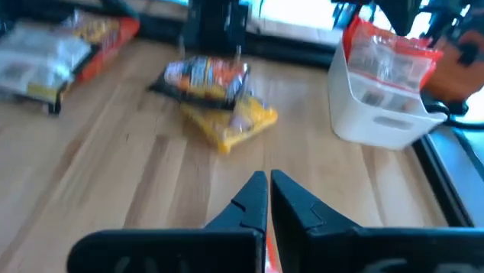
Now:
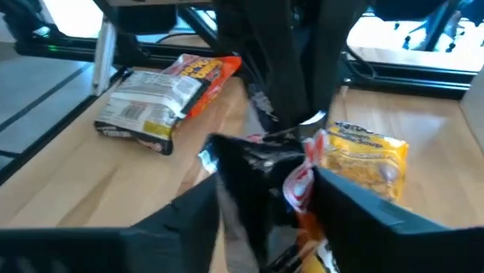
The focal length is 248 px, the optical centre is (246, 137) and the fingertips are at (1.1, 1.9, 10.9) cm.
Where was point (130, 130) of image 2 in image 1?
[12, 90]
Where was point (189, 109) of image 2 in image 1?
[81, 72]
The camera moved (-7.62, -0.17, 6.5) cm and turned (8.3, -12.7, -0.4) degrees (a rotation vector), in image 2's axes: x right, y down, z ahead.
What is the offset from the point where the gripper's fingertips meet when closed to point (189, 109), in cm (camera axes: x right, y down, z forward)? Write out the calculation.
Same point in image 1: (81, 72)
Lens distortion: small, but the shift is too small to rely on once the turn is undone
Estimated depth ≈ 33.9 cm
Right of the camera = (x - centre x) × depth / focal length = (189 - 246) × 33.9 / 248 = -7.8 cm
Down from the camera = (y - centre y) × depth / focal length = (109 - 137) × 33.9 / 248 = -3.8 cm
Offset = (right, down, depth) - fingertips = (-7.8, -3.8, 33.9) - (1.1, 1.9, 10.9) = (-8.9, -5.7, 23.0) cm
Between the fingers? no
